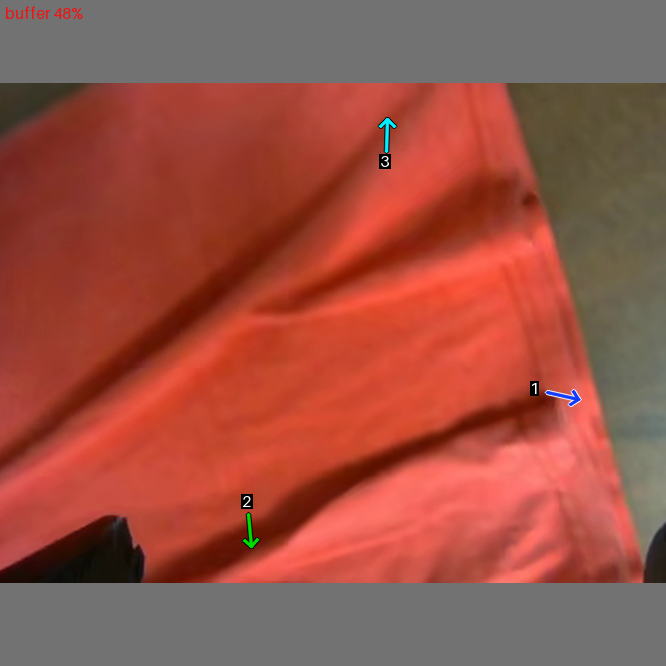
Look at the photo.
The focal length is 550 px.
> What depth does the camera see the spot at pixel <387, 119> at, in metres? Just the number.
0.230
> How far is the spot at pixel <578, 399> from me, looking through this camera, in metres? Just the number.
0.217
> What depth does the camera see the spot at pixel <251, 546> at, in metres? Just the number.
0.266
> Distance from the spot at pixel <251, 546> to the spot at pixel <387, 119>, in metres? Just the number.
0.204
